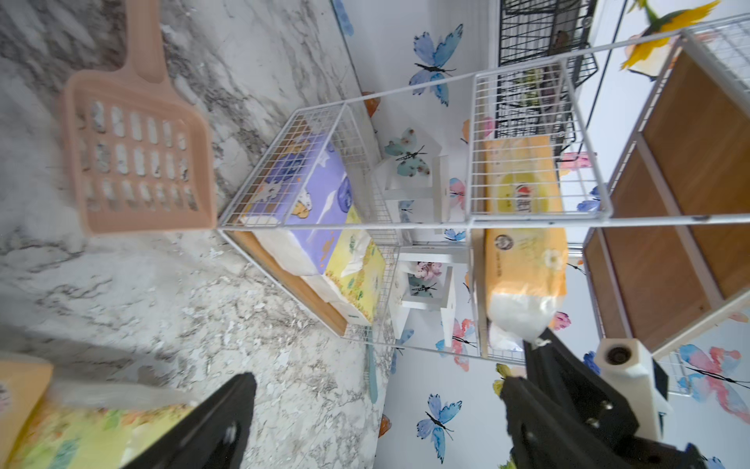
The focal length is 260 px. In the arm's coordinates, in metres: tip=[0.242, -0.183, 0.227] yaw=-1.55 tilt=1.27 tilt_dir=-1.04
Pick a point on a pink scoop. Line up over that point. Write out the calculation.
Pink scoop: pixel (133, 155)
Where the gripper would land: (64, 327)
Gap right in the image ~ 0.032 m
Gap up in the image ~ 0.111 m
Image right, in the arm's axes = (cos(yaw), sin(yaw)) = (cos(-1.55), sin(-1.55)) = (0.021, -1.000)
Image up, in the arm's axes = (-sin(yaw), cos(yaw)) = (1.000, 0.021)
Move = gap right * image right + gap up * image up = 0.032 * (0.021, -1.000) + 0.111 * (1.000, 0.021) = (0.112, -0.030) m
Goal = tip + move = (0.242, -0.183) + (0.112, -0.030) = (0.354, -0.213) m
Length of the move = sqrt(0.112**2 + (-0.030)**2) = 0.116 m
Lined up before moving (within 0.02 m)? 0.116 >= 0.02, so no
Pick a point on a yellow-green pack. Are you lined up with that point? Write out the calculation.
Yellow-green pack: pixel (356, 280)
Where the gripper would land: (64, 327)
Gap right in the image ~ 0.279 m
Gap up in the image ~ -0.004 m
Image right, in the arm's axes = (cos(yaw), sin(yaw)) = (cos(-1.55), sin(-1.55)) = (0.021, -1.000)
Image up, in the arm's axes = (-sin(yaw), cos(yaw)) = (1.000, 0.021)
Move = gap right * image right + gap up * image up = 0.279 * (0.021, -1.000) + (-0.004) * (1.000, 0.021) = (0.002, -0.279) m
Goal = tip + move = (0.242, -0.183) + (0.002, -0.279) = (0.244, -0.462) m
Length of the move = sqrt(0.002**2 + (-0.279)**2) = 0.279 m
Lined up (within 0.02 m)? 0.279 >= 0.02, so no
